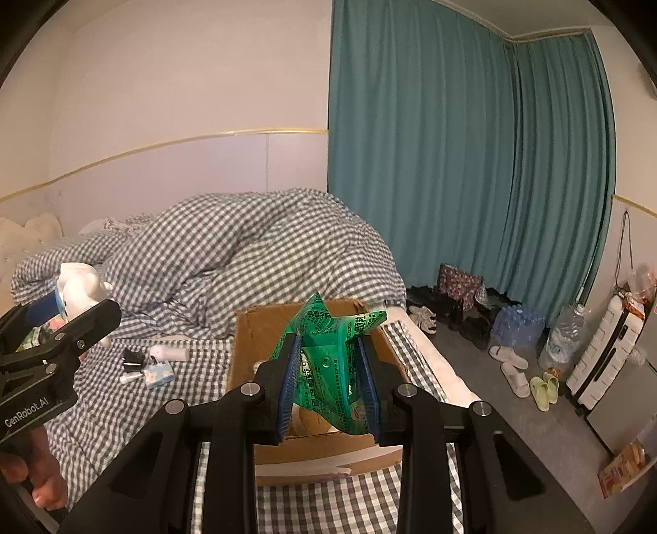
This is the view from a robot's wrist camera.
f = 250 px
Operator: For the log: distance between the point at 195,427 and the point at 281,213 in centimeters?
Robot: Straight line: 62.9 centimetres.
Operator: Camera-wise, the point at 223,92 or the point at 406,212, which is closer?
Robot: The point at 223,92 is the nearer one.
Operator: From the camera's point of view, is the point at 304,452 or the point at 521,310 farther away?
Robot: the point at 521,310
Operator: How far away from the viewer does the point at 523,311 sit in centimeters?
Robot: The camera is 134.6 centimetres from the point at 523,311.
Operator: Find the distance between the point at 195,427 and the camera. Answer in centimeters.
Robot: Its depth is about 5.9 centimetres.
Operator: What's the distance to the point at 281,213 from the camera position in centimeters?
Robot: Depth: 64.7 centimetres.
